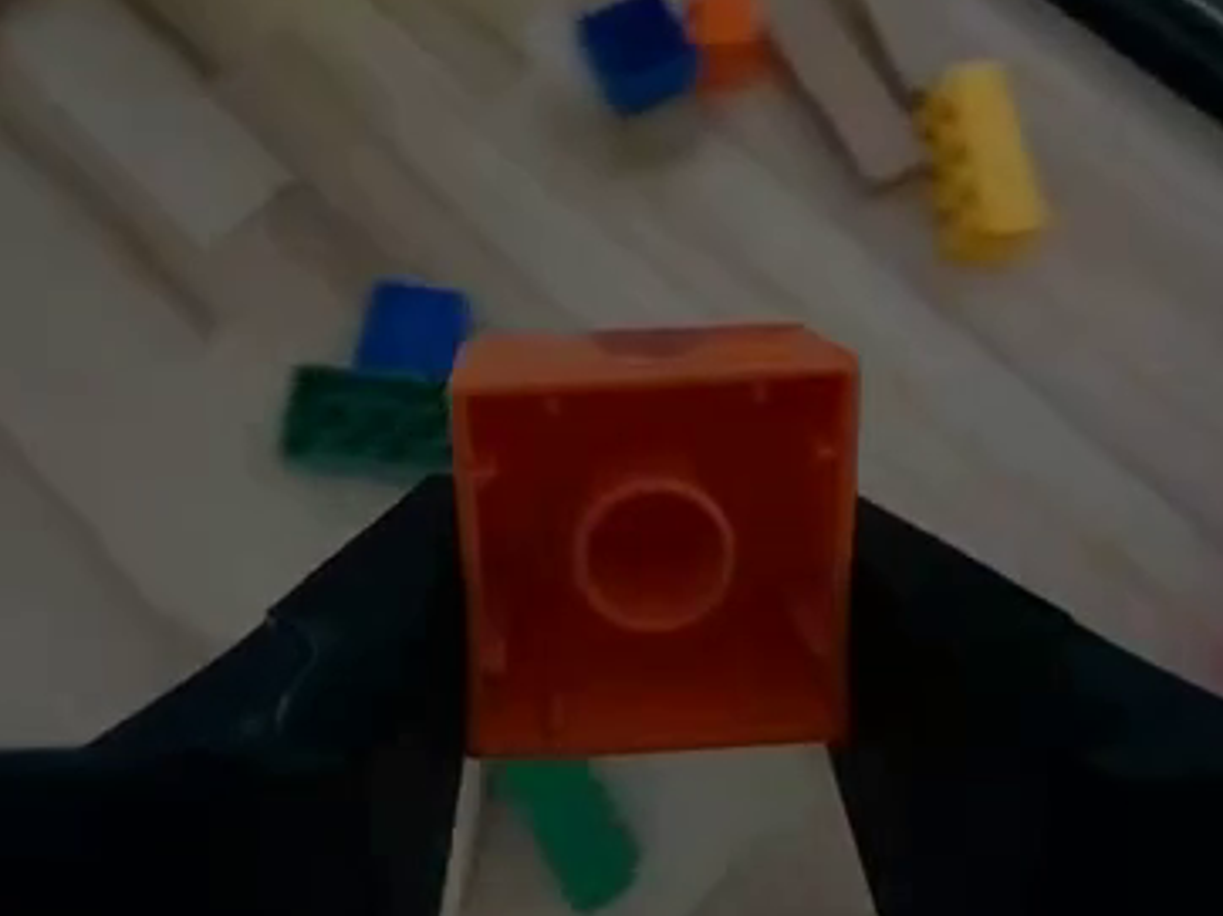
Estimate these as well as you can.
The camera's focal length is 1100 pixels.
| the yellow brick breadth | 3.0 centimeters |
| the yellow brick measured length | 6.8 centimeters |
| the blue block at (417, 326)_width | 3.4 centimeters |
